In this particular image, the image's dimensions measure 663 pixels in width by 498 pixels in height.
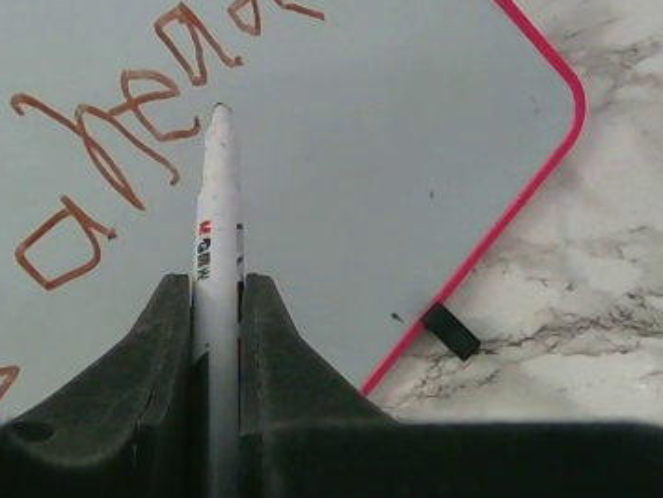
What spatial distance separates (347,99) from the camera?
1.049 feet

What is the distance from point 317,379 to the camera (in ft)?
0.304

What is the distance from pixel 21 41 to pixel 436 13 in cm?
17.7

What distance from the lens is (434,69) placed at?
0.332 meters

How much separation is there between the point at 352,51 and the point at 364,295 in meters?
0.115

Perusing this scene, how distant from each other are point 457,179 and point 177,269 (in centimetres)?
13.9

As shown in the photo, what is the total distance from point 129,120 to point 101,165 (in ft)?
0.071

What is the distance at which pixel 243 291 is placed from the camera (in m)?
0.132

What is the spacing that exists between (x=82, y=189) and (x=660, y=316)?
0.881 feet

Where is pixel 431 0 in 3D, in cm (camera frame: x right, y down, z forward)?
(4.4, -10.9, 32.1)

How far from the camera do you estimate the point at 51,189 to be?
0.284m

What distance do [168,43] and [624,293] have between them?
24.3 cm

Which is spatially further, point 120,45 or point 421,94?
point 421,94

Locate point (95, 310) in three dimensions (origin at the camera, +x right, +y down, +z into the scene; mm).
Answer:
(-101, 26, 307)

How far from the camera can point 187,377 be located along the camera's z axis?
0.300 feet

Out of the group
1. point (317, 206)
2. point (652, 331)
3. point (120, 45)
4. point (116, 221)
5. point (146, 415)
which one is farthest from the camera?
point (652, 331)

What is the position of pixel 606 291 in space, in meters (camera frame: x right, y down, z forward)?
(0.131, 0.020, 0.368)

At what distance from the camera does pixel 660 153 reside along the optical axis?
0.375 meters

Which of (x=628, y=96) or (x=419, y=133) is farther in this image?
(x=628, y=96)

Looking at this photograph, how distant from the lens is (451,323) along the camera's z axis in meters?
0.356

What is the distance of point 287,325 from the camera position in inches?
4.48

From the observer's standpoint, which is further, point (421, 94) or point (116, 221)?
point (421, 94)

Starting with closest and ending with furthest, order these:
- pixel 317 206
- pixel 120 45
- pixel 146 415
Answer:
pixel 146 415
pixel 120 45
pixel 317 206
